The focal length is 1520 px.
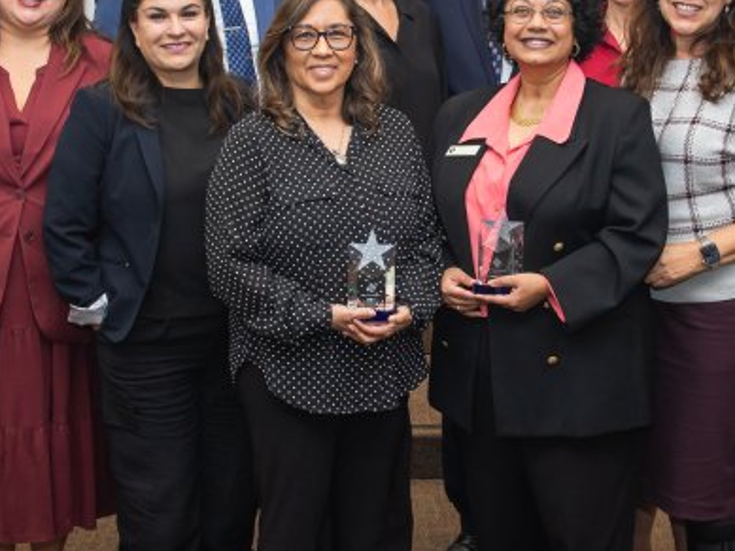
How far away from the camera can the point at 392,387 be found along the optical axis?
9.97 feet

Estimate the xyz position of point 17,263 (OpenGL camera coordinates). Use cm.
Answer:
(-76, 3, -327)

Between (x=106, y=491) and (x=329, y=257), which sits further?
(x=106, y=491)

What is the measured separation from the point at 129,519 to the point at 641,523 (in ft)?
3.87

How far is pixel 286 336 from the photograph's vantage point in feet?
9.60

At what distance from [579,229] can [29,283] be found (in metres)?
1.19

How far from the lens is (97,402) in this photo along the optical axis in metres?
3.42

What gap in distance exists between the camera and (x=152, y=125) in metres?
3.15

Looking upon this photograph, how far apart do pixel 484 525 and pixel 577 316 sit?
56cm

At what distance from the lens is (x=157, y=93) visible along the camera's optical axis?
3.19 metres

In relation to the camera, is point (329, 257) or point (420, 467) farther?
point (420, 467)

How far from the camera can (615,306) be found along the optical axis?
2949mm

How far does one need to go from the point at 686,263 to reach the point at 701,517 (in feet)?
1.82

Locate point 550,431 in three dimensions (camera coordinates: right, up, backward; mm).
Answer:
(362, -308, -3002)

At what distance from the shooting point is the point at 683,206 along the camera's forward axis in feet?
10.1

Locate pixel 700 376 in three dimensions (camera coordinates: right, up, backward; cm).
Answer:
(68, -21, -312)

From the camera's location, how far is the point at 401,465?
10.5 ft

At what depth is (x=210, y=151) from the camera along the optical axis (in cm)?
319

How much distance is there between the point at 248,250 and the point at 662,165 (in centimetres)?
85

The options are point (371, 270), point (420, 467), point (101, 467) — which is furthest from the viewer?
point (420, 467)

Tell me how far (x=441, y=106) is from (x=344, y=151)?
1.54 feet

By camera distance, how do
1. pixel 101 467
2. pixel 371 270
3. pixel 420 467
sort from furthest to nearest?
pixel 420 467, pixel 101 467, pixel 371 270
